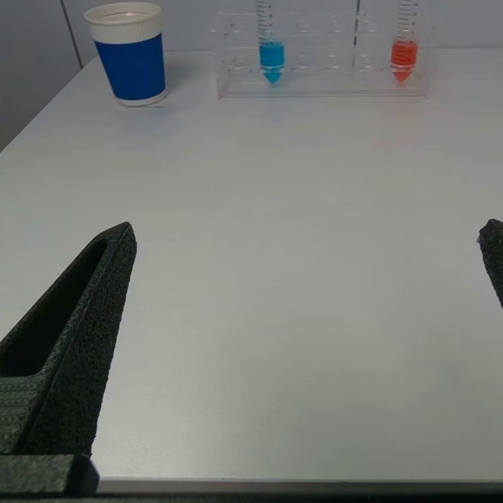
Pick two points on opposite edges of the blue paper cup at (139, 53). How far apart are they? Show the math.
True size ~ 6.6 cm
Opposite edges: (100, 56), (162, 52)
Size in the image = sqrt((162 - 100)**2 + (56 - 52)**2) = 62 px
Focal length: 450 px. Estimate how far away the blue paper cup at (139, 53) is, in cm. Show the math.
Distance = focal length * true size / size in the image = 450 * 6.6 / 62 = 47.9 cm
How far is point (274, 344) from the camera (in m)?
0.260
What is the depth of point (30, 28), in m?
0.650
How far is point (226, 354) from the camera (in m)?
0.256
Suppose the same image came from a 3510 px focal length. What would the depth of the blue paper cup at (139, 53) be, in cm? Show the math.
Distance = focal length * true size / size in the image = 3510 * 6.6 / 62 = 373.6 cm
